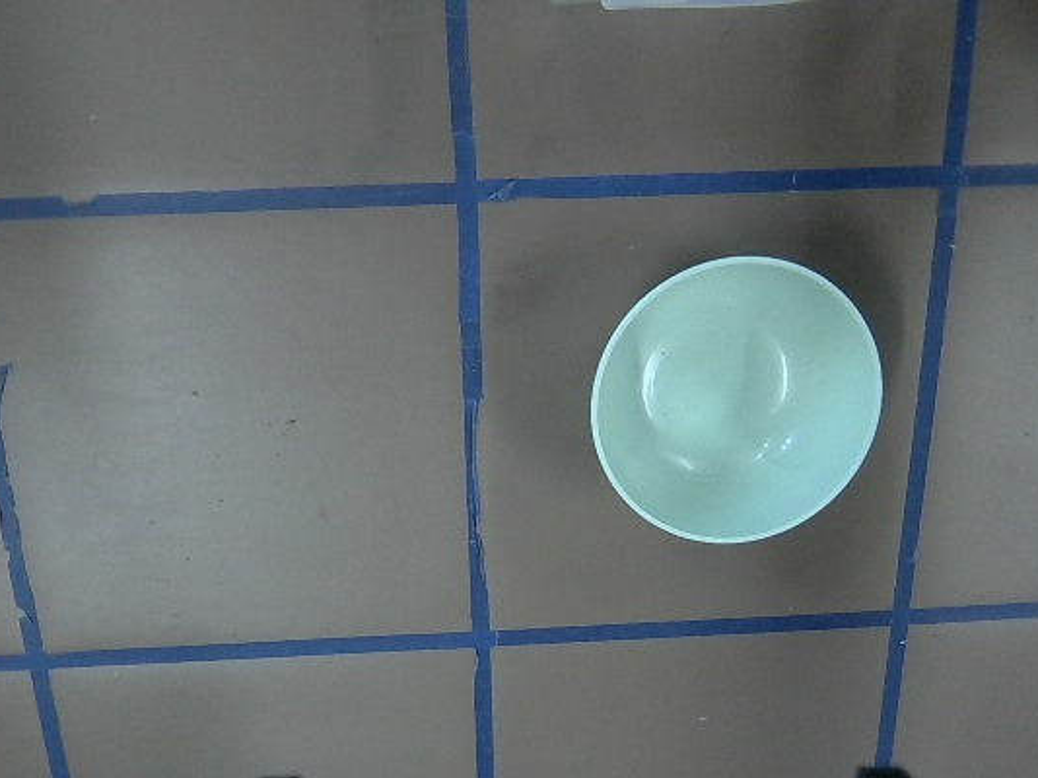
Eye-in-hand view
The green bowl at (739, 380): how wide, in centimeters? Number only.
14
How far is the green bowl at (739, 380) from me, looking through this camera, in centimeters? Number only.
46
